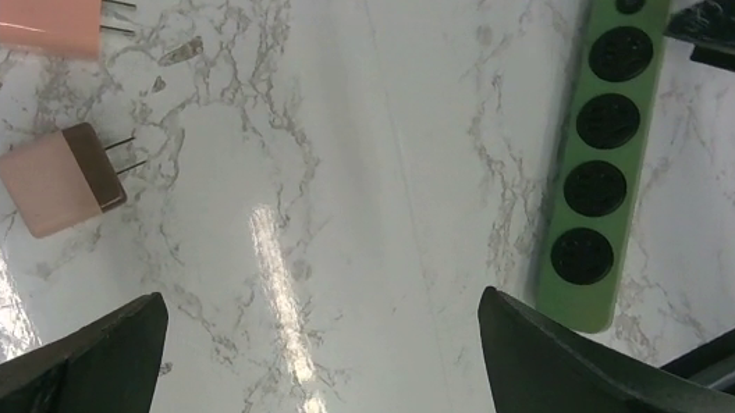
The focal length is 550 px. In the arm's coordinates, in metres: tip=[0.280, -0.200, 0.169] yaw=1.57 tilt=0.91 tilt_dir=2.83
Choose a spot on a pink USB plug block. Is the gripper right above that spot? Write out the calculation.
Pink USB plug block: at (48, 10)
Going straight down, the gripper lands at: (216, 266)
Gap right in the image ≈ -0.079 m
Gap up in the image ≈ 0.116 m
Image right, in the arm's axes = (cos(yaw), sin(yaw)) = (cos(1.57), sin(1.57)) = (0.001, 1.000)
Image up, in the arm's axes = (-sin(yaw), cos(yaw)) = (-1.000, 0.001)
Move = gap right × image right + gap up × image up = -0.079 × (0.001, 1.000) + 0.116 × (-1.000, 0.001) = (-0.116, -0.079) m
Target = tip + move = (0.280, -0.200) + (-0.116, -0.079) = (0.164, -0.279) m
Length of the move = √((-0.116)² + (-0.079)²) = 0.140 m
Lined up (within 0.02 m)? 0.140 ≥ 0.02, so no
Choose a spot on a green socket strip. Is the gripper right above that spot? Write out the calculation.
Green socket strip: at (599, 177)
Going straight down, the gripper lands at: (216, 266)
Gap right in the image ≈ 0.239 m
Gap up in the image ≈ 0.052 m
Image right, in the arm's axes = (cos(yaw), sin(yaw)) = (cos(1.57), sin(1.57)) = (0.001, 1.000)
Image up, in the arm's axes = (-sin(yaw), cos(yaw)) = (-1.000, 0.001)
Move = gap right × image right + gap up × image up = 0.239 × (0.001, 1.000) + 0.052 × (-1.000, 0.001) = (-0.052, 0.239) m
Target = tip + move = (0.280, -0.200) + (-0.052, 0.239) = (0.228, 0.039) m
Length of the move = √((-0.052)² + 0.239²) = 0.245 m
Lined up (within 0.02 m)? 0.245 ≥ 0.02, so no
